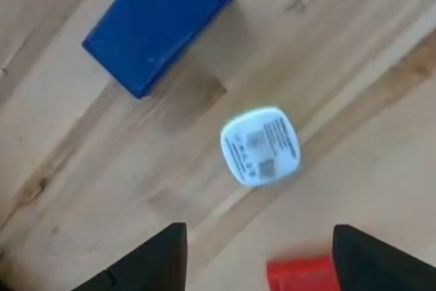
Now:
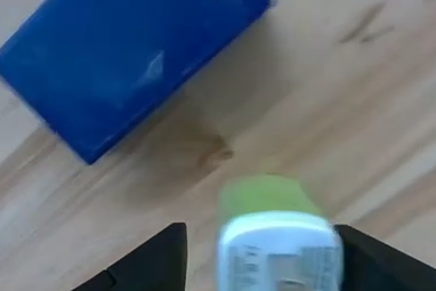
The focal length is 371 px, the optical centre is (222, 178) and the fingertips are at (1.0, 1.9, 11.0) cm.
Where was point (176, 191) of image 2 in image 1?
[193, 118]
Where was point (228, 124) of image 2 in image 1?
[221, 71]
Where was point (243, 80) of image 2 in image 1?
[227, 42]
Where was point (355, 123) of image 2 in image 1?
[303, 63]
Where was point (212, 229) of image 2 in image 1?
[217, 142]
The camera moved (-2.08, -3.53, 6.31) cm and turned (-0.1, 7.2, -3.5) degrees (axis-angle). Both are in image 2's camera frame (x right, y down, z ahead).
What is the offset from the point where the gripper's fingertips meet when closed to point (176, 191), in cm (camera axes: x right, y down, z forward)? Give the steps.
In image 1: (193, 118)
Lens distortion: small
Without the rotation = (193, 118) rotated by (0.1, -7.2, 3.5) degrees = (149, 113)
Disparity in y = 113 - 191 = -78 px
Pixels from centre = 113 - 178 = -65 px
Depth = (focal length × move down - pixels from centre × move ahead) / disparity = (371 × (-3.53) - (-65) × 6.31) / (-78) = (-1309.63 - (-410.15)) / (-78) = -899.48 / (-78) = 11.5 cm
Right of the camera = (x - centre x) × depth / focal length = (176 - 222) × 11.5 / 371 = -1.4 cm
Down from the camera = (y - centre y) × depth / focal length = (191 - 178) × 11.5 / 371 = 0.4 cm
From the fingertips = (right, down, depth) - fingertips = (-1.4, 0.4, 11.5) - (1.0, 1.9, 11.0) = (-2.4, -1.5, 0.5) cm
Is that point where the fingertips would close? maybe
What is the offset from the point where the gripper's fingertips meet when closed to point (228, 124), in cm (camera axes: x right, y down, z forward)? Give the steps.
In image 1: (221, 71)
Lens distortion: small
Without the rotation = (221, 71) rotated by (0.1, -7.2, 3.5) degrees = (181, 68)
Disparity in y = 68 - 124 = -56 px
Pixels from centre = 68 - 178 = -110 px
Depth = (focal length × move down - pixels from centre × move ahead) / disparity = (371 × (-3.53) - (-110) × 6.31) / (-56) = (-1309.63 - (-694.1)) / (-56) = -615.53 / (-56) = 11.0 cm
Right of the camera = (x - centre x) × depth / focal length = (228 - 222) × 11.0 / 371 = 0.2 cm
Down from the camera = (y - centre y) × depth / focal length = (124 - 178) × 11.0 / 371 = -1.6 cm
From the fingertips = (right, down, depth) - fingertips = (0.2, -1.6, 11.0) - (1.0, 1.9, 11.0) = (-0.8, -3.5, 0.0) cm
Is that point where the fingertips would close? no
